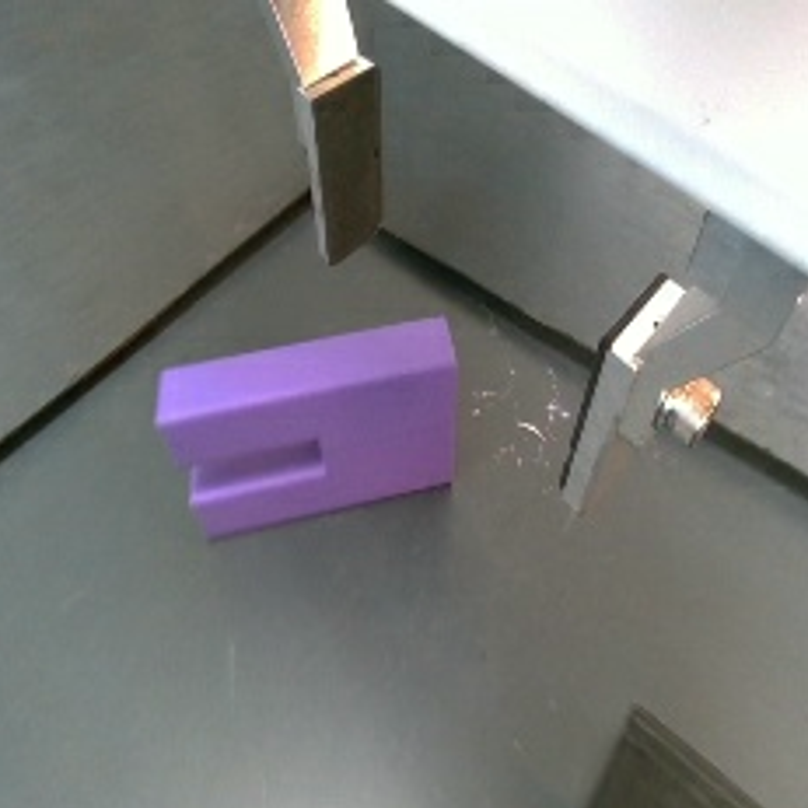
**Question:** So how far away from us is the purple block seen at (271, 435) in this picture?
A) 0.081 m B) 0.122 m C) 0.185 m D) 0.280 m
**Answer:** C

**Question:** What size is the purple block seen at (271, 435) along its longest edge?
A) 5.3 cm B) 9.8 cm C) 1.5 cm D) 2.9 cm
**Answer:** B

